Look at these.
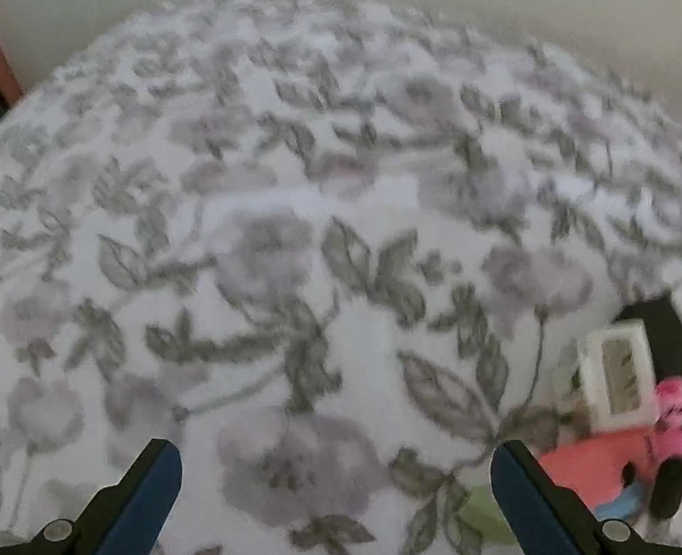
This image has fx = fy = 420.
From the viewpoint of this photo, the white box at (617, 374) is sixteen centimetres away.
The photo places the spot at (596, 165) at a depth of twenty-seven centimetres.
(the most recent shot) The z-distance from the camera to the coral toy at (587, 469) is fourteen centimetres.
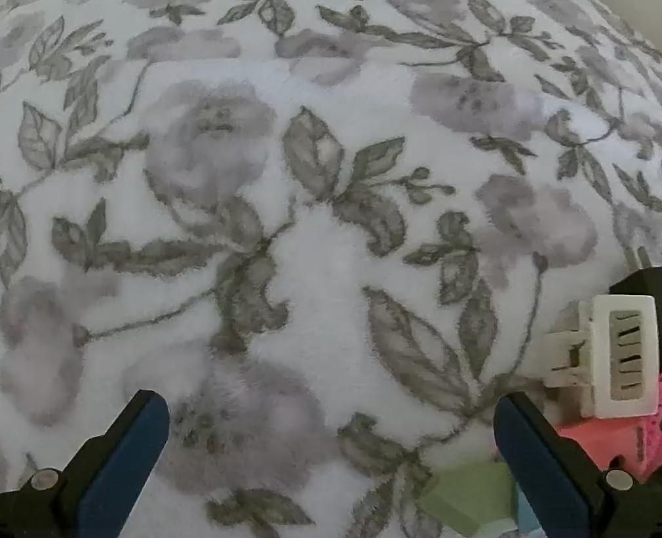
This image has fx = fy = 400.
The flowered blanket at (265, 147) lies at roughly seventeen centimetres from the camera.
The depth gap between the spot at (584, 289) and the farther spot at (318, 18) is four centimetres.
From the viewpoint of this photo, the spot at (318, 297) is fifteen centimetres away.
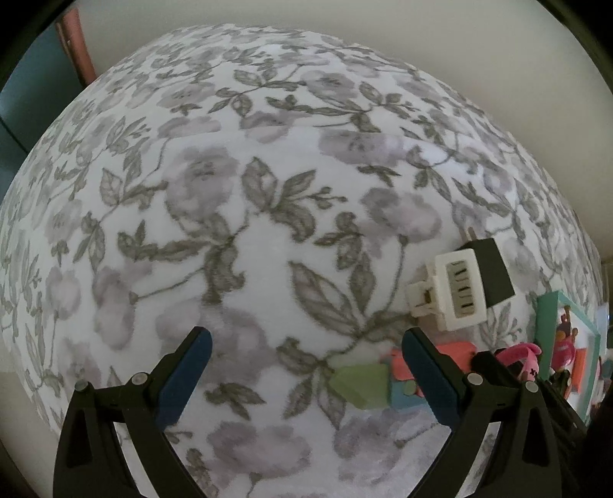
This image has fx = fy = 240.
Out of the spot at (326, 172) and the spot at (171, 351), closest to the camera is the spot at (171, 351).
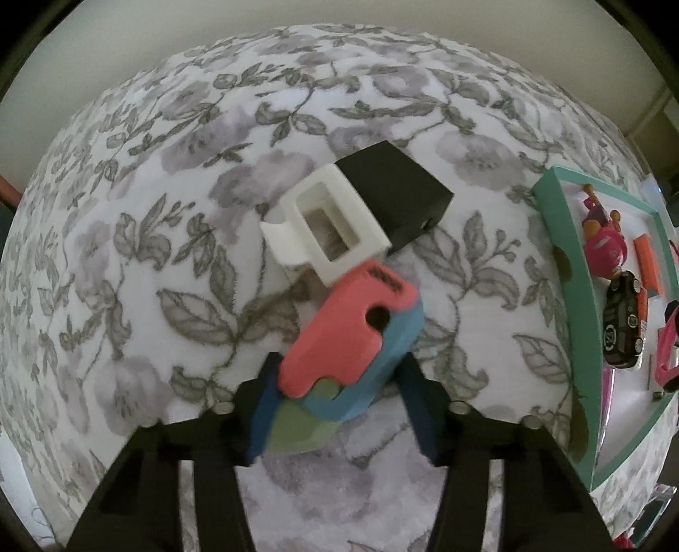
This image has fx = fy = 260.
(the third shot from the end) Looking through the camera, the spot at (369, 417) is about fourteen centimetres away.
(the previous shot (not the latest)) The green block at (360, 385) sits twelve centimetres from the camera.
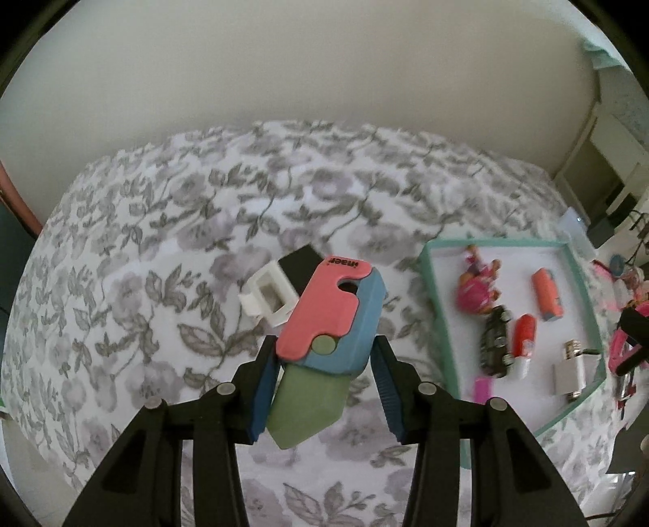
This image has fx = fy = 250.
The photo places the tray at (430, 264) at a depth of twenty-three centimetres.
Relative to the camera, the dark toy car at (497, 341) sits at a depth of nineteen centimetres.
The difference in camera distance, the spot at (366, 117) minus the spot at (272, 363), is thirty-one centimetres.
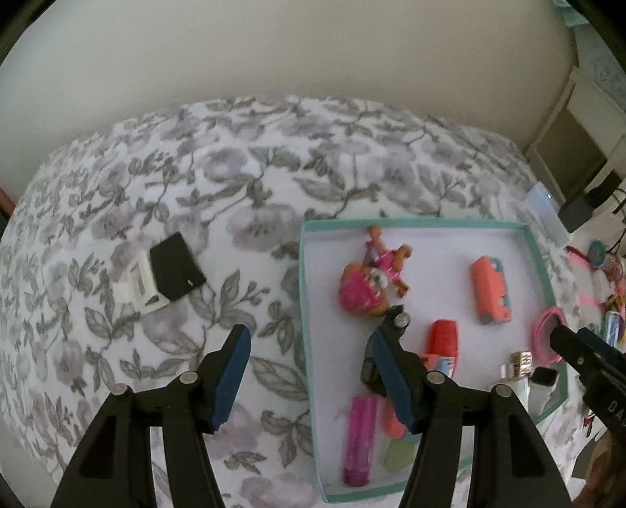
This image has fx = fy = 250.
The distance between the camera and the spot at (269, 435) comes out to sixteen centimetres.
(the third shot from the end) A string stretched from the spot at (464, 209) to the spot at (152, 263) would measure twenty centimetres.
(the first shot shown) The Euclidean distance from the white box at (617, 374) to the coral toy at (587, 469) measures five centimetres.
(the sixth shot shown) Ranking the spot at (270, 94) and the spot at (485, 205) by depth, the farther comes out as the spot at (270, 94).
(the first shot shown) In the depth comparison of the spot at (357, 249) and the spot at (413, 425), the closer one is the spot at (413, 425).
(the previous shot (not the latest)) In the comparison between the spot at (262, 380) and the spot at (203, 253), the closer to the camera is the spot at (262, 380).
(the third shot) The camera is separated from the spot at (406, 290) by fifteen centimetres.
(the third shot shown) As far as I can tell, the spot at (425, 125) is twenty centimetres from the camera.
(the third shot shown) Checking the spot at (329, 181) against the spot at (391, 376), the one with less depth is the spot at (391, 376).
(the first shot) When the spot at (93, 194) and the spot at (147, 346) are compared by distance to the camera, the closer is the spot at (147, 346).
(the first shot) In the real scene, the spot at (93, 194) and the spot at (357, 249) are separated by twenty-one centimetres, point to point.
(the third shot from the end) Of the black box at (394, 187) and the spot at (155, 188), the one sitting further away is the spot at (155, 188).
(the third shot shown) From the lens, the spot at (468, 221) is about seventeen centimetres away.
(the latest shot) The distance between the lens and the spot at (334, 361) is nineteen centimetres.
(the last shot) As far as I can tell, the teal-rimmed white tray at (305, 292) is twenty centimetres from the camera.
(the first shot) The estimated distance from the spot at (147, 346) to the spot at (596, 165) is thirty-three centimetres.
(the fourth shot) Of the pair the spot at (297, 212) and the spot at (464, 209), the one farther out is the spot at (464, 209).
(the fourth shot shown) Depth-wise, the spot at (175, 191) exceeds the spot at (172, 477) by ten centimetres.
